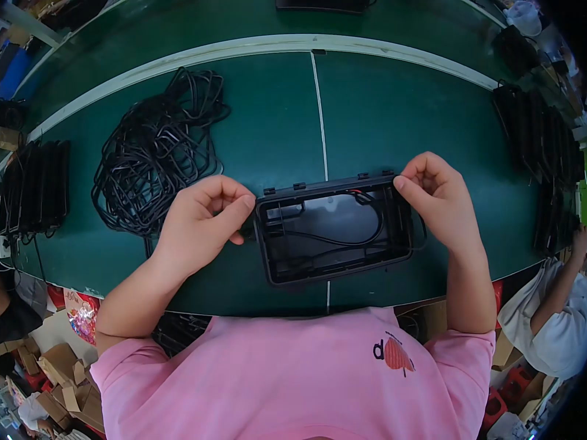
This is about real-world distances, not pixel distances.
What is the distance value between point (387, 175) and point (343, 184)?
0.191ft

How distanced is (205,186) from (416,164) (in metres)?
0.22

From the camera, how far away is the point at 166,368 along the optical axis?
0.19 m

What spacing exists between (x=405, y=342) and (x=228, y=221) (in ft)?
0.84

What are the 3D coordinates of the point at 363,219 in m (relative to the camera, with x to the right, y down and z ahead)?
(0.087, -0.001, 0.270)

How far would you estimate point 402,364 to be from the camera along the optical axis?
181 millimetres

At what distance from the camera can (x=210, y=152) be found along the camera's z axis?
28.9cm

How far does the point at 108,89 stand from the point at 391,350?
2.060ft

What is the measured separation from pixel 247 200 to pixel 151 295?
146 mm

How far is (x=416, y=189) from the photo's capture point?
21.2 cm

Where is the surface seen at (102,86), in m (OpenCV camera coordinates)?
(-0.401, -0.295, 0.283)

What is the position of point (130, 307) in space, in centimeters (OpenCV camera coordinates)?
(-18.7, 10.4, 19.7)

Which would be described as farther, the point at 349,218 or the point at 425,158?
the point at 349,218

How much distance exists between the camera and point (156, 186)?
292 millimetres

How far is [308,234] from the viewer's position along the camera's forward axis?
26.6 centimetres

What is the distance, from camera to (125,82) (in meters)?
0.28

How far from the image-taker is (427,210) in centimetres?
20.5

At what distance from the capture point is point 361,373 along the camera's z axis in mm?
170

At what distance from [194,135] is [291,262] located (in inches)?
8.86
